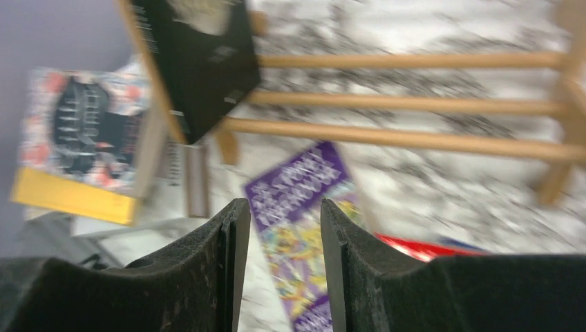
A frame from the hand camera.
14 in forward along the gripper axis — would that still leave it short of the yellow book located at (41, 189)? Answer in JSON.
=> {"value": false}
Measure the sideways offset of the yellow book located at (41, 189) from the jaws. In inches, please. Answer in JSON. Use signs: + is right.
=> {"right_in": -12.7}
